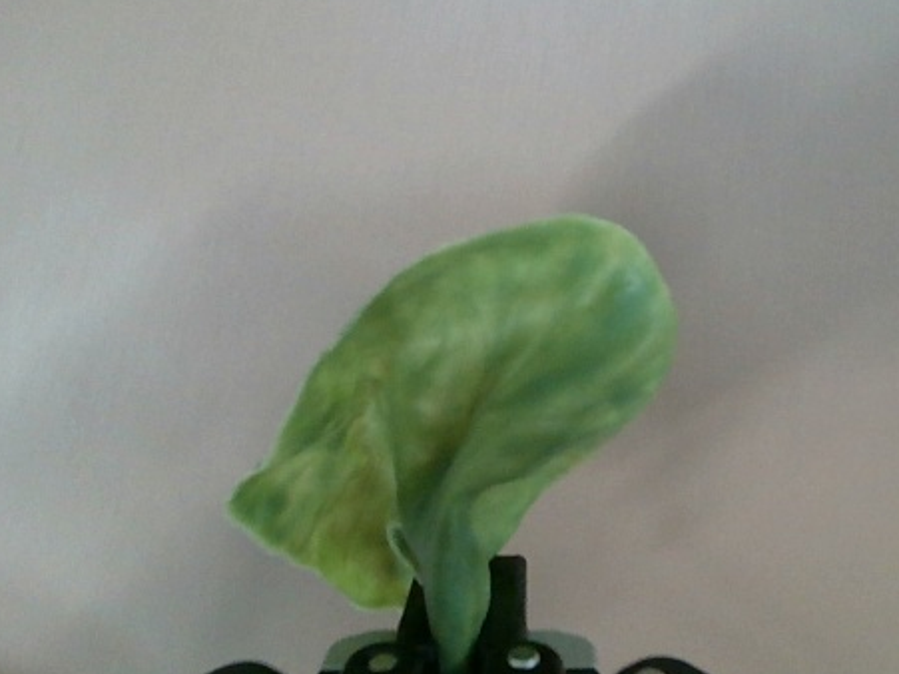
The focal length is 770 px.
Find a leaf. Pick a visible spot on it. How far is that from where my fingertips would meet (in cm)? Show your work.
Where the fingertips would meet: pixel (472, 593), depth ≈ 16.4 cm
Leaf: pixel (477, 389), depth ≈ 14.0 cm
Forward = object depth - fingertip depth = 14.0 - 16.4 = -2.4 cm
Right of the fingertips ≈ 0.3 cm
Down from the fingertips ≈ -4.6 cm
Distance = √(forward² + right² + down²) = √((-2.4)² + 0.3² + (-4.6)²) = 5.2 cm
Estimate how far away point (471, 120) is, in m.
0.197
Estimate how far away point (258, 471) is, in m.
0.152
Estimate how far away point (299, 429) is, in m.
0.148
